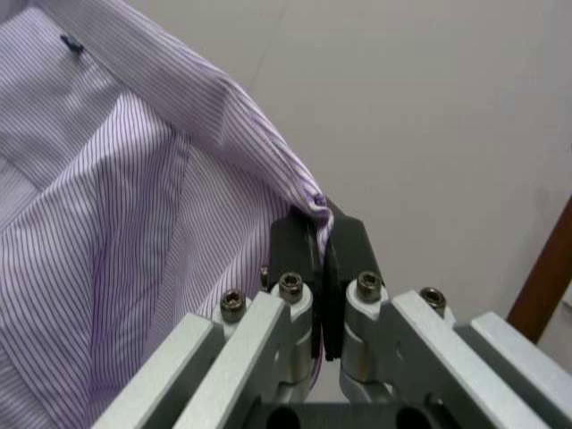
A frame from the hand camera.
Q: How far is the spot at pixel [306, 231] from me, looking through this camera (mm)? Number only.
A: 115
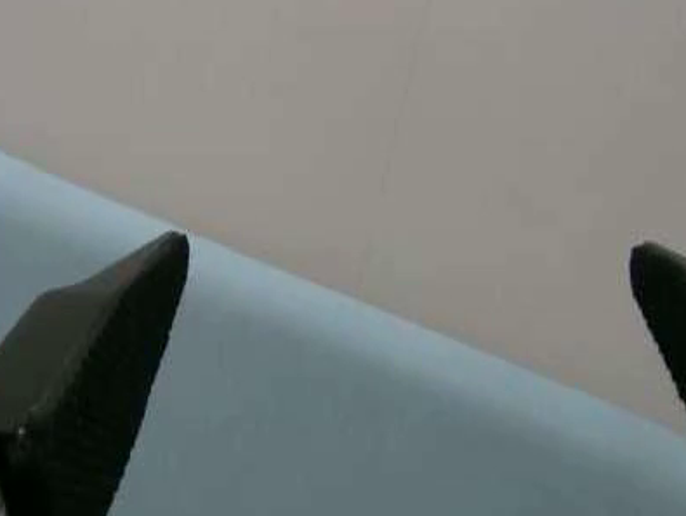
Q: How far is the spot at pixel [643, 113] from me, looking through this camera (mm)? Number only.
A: 410
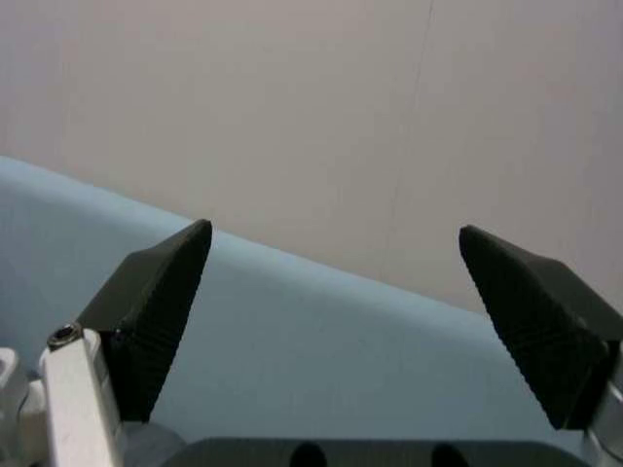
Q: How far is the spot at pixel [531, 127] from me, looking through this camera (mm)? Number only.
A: 412
